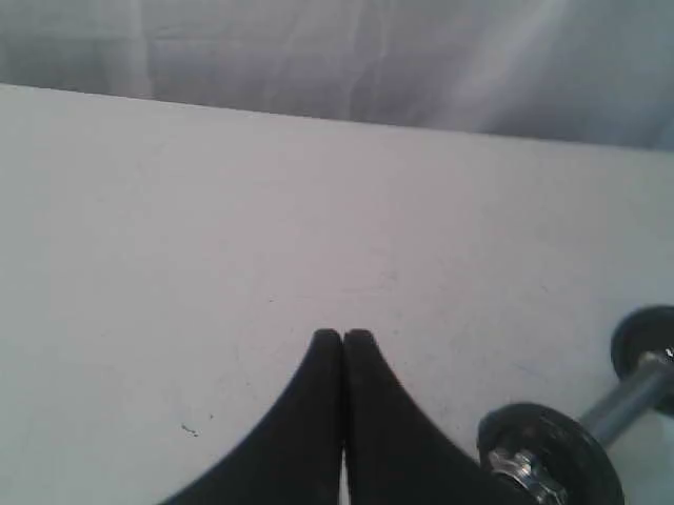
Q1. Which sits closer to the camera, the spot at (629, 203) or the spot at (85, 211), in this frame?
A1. the spot at (85, 211)

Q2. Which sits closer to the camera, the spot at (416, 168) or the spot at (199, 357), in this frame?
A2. the spot at (199, 357)

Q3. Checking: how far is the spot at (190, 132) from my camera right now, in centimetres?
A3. around 65.3cm

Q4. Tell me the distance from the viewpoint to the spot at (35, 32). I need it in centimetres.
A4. around 67.7cm

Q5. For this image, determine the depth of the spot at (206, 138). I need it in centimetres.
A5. around 64.4cm

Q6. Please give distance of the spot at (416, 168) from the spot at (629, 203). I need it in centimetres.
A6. around 27.2cm

